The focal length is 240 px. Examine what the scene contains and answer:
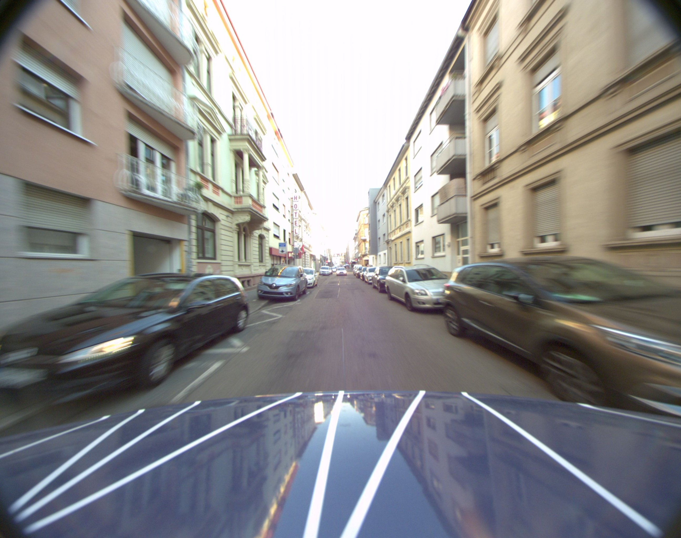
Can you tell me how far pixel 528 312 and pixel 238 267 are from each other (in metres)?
13.6

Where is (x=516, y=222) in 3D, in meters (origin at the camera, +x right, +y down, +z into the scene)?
(5.94, -1.65, 8.13)

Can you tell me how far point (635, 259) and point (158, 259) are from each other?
1327 cm

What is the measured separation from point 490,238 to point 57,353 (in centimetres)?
1191

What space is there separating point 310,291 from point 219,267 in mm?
6310

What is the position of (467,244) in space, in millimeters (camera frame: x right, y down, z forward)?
(6352, -1371, 12089)

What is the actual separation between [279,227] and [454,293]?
2093 cm

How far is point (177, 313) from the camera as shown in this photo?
12.1 ft

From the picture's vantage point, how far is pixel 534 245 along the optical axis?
7.55m

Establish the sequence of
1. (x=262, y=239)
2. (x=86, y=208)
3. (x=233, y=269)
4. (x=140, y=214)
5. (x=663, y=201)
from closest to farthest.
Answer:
(x=663, y=201) < (x=86, y=208) < (x=140, y=214) < (x=233, y=269) < (x=262, y=239)

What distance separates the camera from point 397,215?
25.3 m

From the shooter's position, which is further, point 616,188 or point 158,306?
point 616,188

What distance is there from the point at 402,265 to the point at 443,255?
9.42 m

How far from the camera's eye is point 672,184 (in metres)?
4.39

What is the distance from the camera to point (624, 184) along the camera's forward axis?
199 inches

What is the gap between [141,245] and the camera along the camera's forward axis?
28.7ft

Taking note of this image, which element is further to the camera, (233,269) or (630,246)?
(233,269)

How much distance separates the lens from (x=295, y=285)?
11.0 metres

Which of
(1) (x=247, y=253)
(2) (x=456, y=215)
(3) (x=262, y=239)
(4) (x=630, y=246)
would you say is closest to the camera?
(4) (x=630, y=246)

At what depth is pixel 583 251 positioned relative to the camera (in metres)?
5.89

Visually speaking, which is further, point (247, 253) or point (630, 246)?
point (247, 253)

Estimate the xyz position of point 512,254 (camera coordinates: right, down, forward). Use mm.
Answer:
(5992, -614, 8399)

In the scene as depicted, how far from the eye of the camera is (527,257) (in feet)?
25.2
